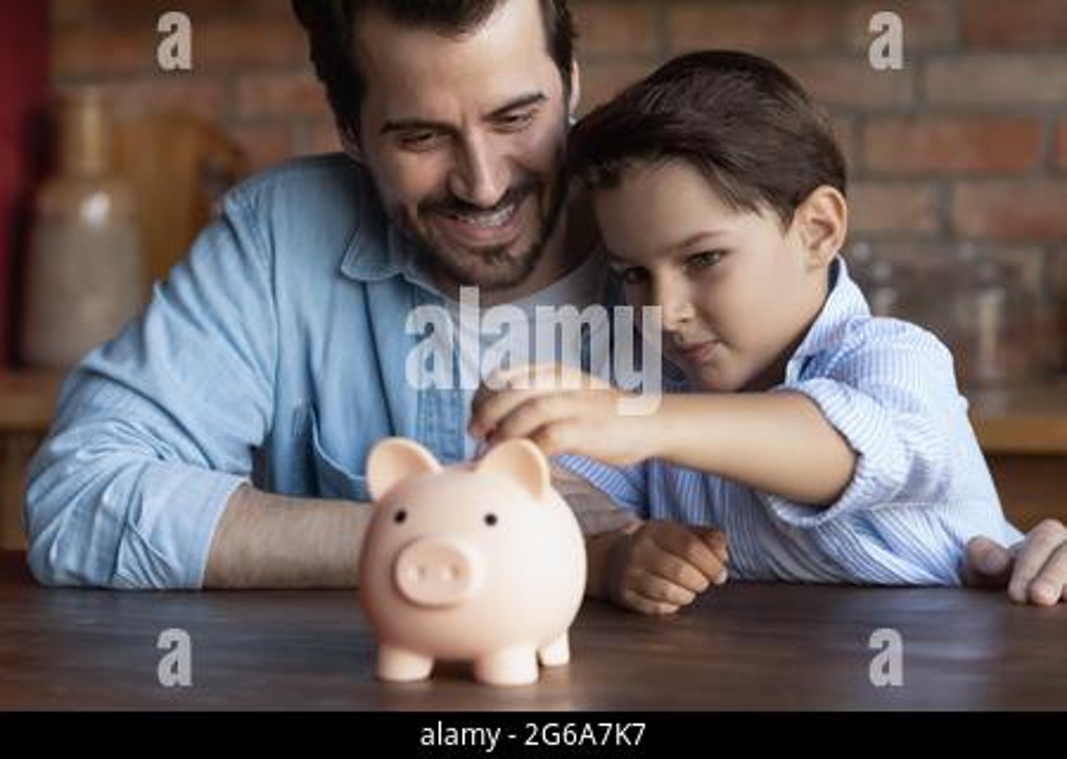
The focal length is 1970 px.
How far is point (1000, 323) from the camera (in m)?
2.88
